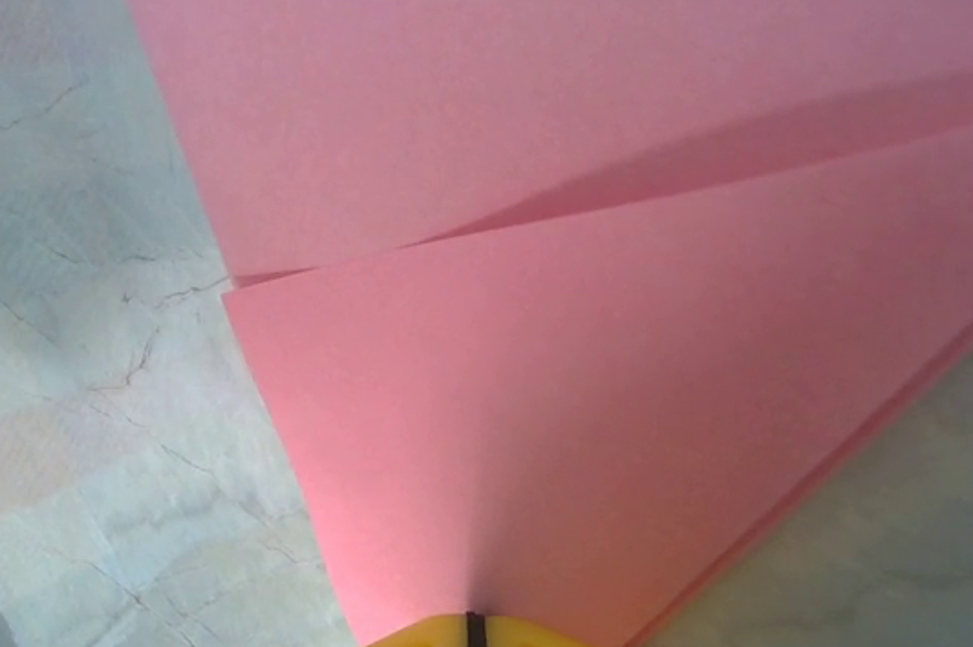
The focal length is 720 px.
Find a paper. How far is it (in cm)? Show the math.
Location: (624, 307)
Edge pixels: (643, 203), (721, 564)
Apparent size = sqrt((721 - 643)**2 + (564 - 203)**2) = 369 px
True size ~ 3.4 cm
Depth = focal length * true size / apparent size = 720 * 3.4 / 369 = 6.6 cm
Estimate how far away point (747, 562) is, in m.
0.066
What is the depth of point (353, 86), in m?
0.074
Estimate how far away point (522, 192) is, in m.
0.066
